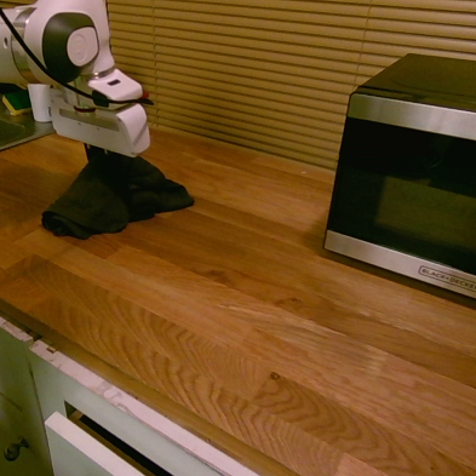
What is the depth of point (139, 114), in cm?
69.8
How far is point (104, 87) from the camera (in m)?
0.68
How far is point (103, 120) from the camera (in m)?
0.73
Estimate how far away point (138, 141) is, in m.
0.70
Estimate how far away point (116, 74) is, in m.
0.71
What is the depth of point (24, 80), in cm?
62.0
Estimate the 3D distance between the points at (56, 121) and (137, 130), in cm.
18.9
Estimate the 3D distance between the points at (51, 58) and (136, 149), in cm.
17.9
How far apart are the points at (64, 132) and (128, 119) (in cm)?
17.3
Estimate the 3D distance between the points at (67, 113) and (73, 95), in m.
0.09
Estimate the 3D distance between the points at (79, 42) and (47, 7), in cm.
5.3
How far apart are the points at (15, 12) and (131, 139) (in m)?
0.22
